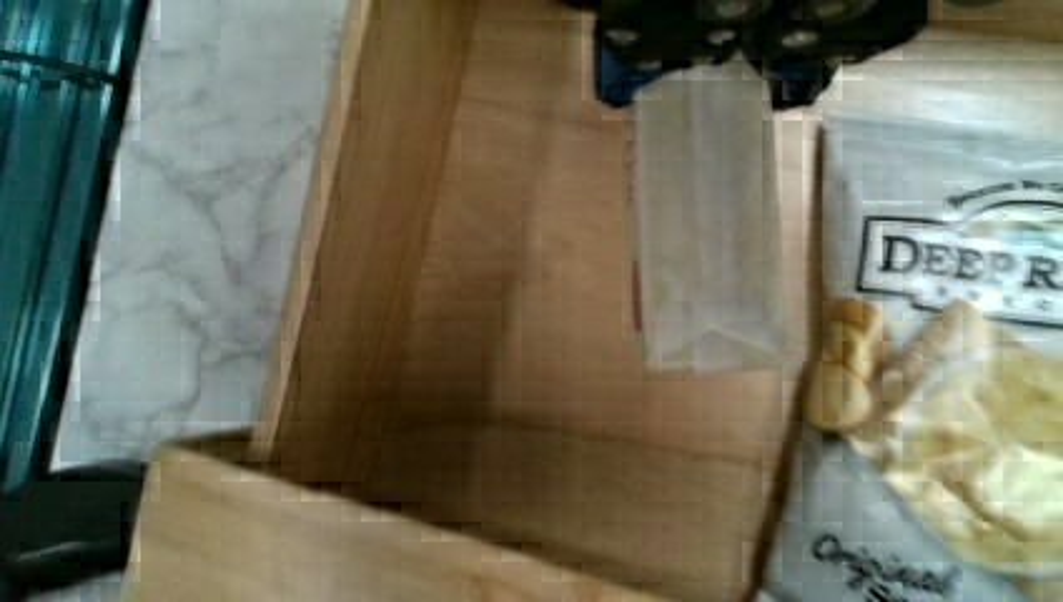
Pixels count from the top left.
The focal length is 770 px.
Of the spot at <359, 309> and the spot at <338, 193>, the spot at <359, 309> is lower.
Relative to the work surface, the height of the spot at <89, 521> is 5.2 centimetres.
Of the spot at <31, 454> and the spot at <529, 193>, the spot at <529, 193> is higher.
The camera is 33.6 centimetres above the work surface.
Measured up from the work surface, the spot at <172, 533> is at 12.7 centimetres.
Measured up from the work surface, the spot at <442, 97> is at 4.5 centimetres.
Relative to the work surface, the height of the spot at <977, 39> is 2.8 centimetres.
